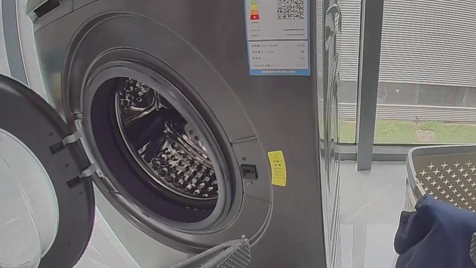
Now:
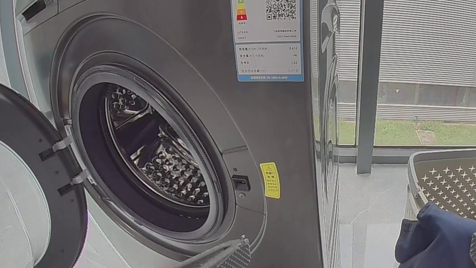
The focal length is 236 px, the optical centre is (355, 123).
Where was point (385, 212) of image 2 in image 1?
[384, 208]
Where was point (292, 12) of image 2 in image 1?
[300, 13]
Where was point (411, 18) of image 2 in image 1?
[408, 18]
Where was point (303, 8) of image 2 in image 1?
[310, 9]
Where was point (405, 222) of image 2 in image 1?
[403, 214]
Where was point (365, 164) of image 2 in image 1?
[365, 161]
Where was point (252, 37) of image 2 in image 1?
[263, 34]
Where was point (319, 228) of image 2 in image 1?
[322, 216]
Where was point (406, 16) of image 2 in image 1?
[403, 16]
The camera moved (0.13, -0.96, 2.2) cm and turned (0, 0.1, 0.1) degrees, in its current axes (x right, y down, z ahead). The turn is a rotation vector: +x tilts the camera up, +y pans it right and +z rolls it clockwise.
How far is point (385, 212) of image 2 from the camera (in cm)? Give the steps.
In image 1: (384, 208)
Lens distortion: small
With the camera's turn undone = (384, 208) rotated by (0, -0.1, -0.1) degrees = (384, 208)
Disparity in y = 208 - 212 = -4 px, too small to triangulate
Depth by eye ~ 84.4 cm
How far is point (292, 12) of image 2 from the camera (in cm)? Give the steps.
In image 1: (300, 13)
Lens distortion: too large to triangulate
Depth by eye ~ 18.9 cm
